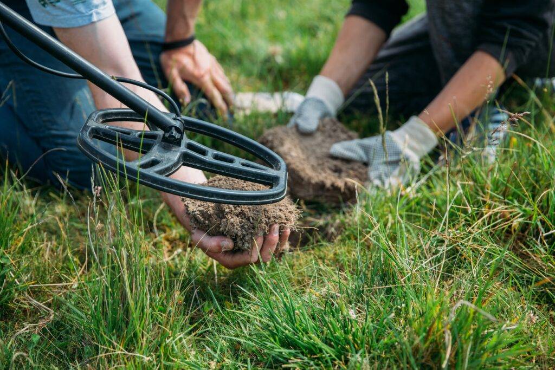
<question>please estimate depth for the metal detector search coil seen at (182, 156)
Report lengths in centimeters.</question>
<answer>Maybe 89.9 centimeters.</answer>
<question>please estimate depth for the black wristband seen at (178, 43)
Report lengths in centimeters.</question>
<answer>Maybe 139.7 centimeters.</answer>
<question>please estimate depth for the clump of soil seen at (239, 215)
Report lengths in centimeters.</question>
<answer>Maybe 95.7 centimeters.</answer>
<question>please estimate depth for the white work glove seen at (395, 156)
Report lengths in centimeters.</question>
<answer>Maybe 125.5 centimeters.</answer>
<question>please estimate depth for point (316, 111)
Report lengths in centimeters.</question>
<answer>Maybe 133.8 centimeters.</answer>
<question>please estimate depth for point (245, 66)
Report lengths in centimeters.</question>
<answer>Maybe 167.9 centimeters.</answer>
